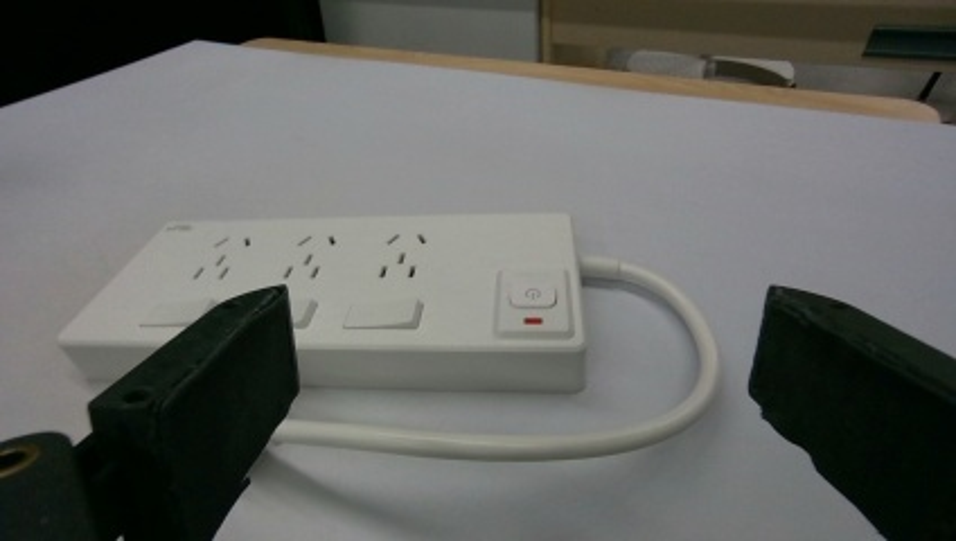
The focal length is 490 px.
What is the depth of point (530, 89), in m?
0.42
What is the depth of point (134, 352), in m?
0.20
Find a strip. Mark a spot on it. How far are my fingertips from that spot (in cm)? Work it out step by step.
Where the fingertips would meet: pixel (516, 298), depth ≈ 11.2 cm
Strip: pixel (341, 296), depth ≈ 20.2 cm
Ahead = object depth - fingertip depth = 20.2 - 11.2 = 9.0 cm
Right of the fingertips ≈ -6.5 cm
Down from the fingertips ≈ 0.4 cm
Distance = √(ahead² + right² + down²) = √(9.0² + (-6.5)² + 0.4²) = 11.1 cm
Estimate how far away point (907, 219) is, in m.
0.24
